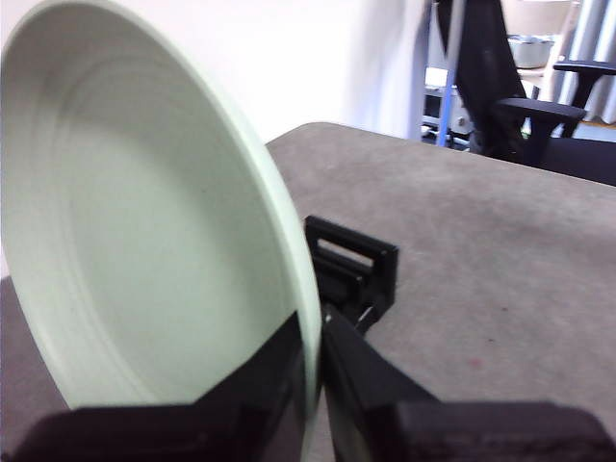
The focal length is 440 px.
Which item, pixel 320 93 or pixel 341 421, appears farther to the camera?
pixel 320 93

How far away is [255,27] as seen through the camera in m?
0.781

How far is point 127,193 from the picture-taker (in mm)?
181

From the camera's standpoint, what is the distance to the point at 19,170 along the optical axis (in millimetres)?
198

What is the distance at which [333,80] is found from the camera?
40.43 inches

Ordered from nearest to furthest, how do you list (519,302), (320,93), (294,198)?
(519,302) → (294,198) → (320,93)

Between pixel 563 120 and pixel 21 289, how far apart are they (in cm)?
121.2

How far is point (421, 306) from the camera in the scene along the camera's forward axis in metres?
0.498

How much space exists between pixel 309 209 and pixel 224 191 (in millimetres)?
534

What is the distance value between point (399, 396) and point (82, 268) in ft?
0.599

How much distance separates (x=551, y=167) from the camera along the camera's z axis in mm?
1281

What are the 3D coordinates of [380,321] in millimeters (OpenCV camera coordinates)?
(72, 99, 481)

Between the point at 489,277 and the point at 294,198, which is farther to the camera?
the point at 294,198

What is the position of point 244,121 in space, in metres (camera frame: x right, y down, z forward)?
(-0.017, -0.027, 0.106)

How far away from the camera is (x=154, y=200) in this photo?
17.4 cm

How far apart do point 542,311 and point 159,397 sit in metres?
0.428

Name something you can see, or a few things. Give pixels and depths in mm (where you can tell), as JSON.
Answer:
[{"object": "rack", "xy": [351, 265]}, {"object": "office chair", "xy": [510, 87], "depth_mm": 1529}]

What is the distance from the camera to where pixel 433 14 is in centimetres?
132.5
